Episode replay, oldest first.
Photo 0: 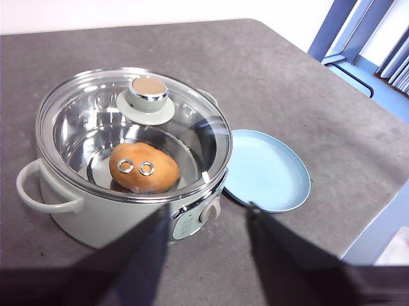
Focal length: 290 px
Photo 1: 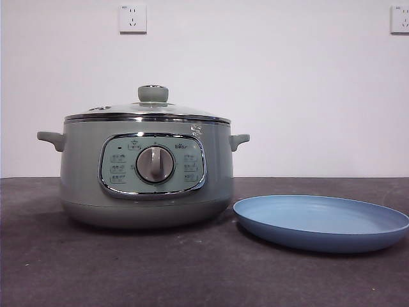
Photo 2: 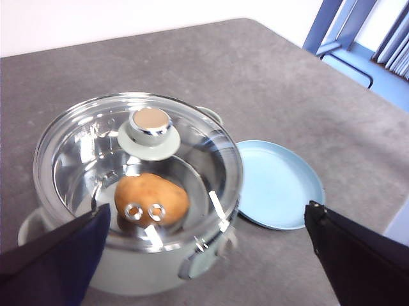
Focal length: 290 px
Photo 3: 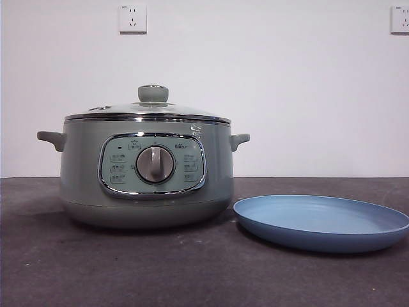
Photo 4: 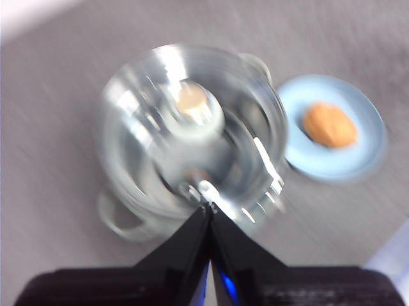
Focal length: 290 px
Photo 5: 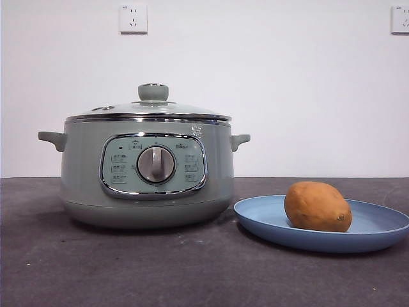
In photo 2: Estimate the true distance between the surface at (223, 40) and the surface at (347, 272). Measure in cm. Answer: 94.5 centimeters.
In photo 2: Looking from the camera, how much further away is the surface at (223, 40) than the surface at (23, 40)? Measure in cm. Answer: 28.1 centimeters.
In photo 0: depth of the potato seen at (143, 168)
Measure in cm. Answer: 31.0 centimeters.
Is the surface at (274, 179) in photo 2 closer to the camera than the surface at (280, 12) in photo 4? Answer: Yep.
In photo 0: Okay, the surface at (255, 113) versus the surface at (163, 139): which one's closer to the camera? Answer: The surface at (163, 139).
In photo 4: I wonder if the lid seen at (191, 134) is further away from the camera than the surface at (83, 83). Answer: Nope.
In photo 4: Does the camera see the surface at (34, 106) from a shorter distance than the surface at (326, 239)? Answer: Nope.
